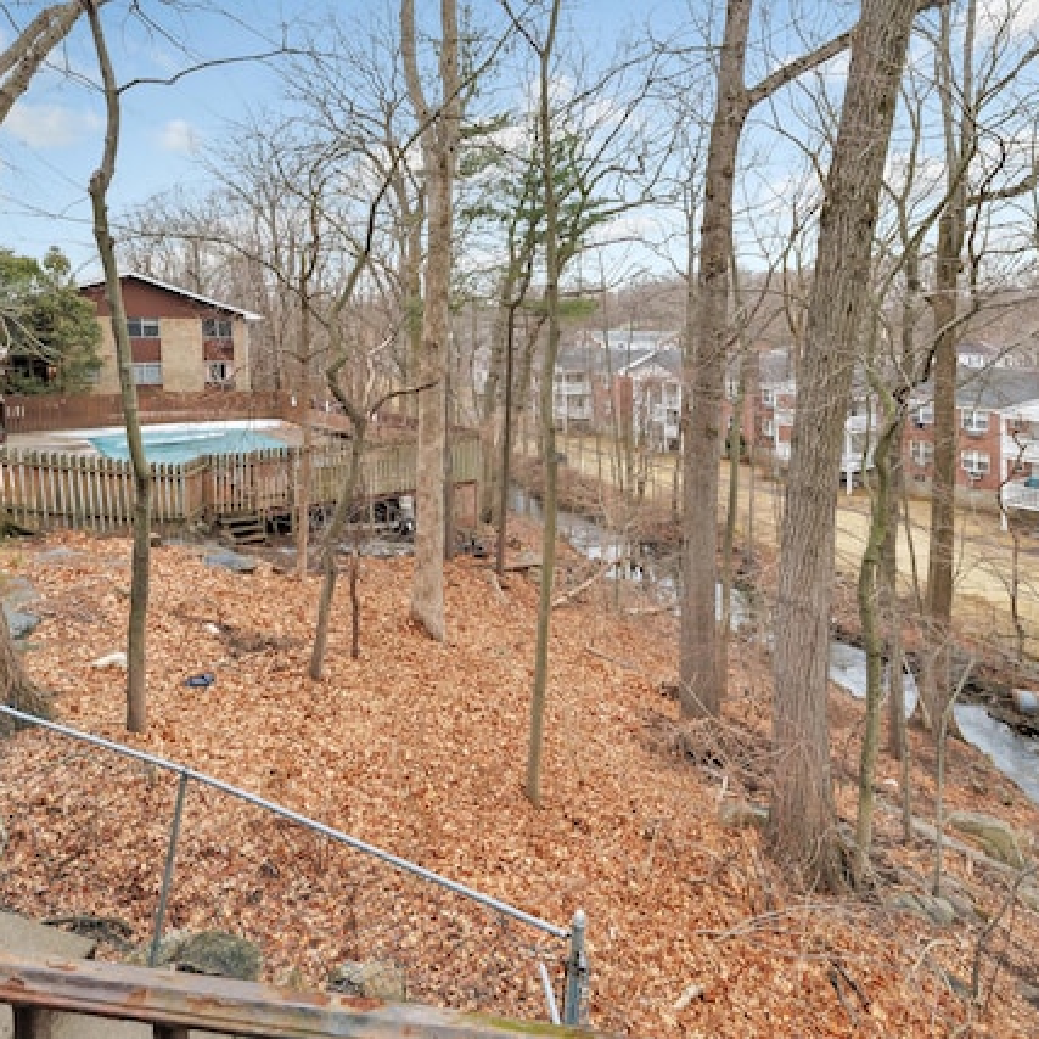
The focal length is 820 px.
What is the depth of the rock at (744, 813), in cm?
667.0
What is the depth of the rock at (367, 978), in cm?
372.9
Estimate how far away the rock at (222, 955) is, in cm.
364.1
